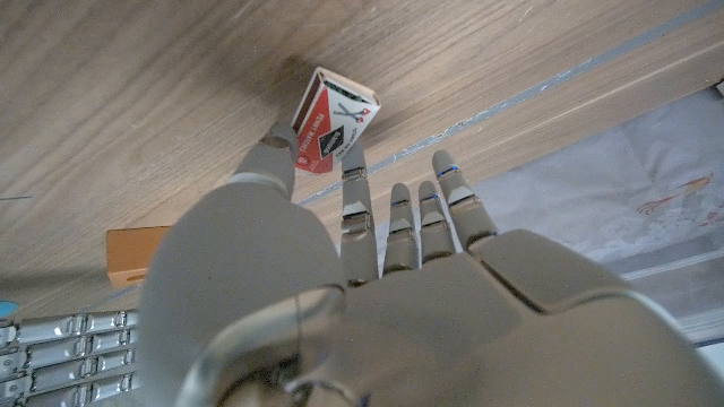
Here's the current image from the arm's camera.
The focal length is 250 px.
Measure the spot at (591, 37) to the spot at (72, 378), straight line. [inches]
20.9 inches
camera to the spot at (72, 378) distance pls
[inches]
9.5 inches
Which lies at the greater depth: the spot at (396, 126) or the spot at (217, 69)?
The spot at (396, 126)
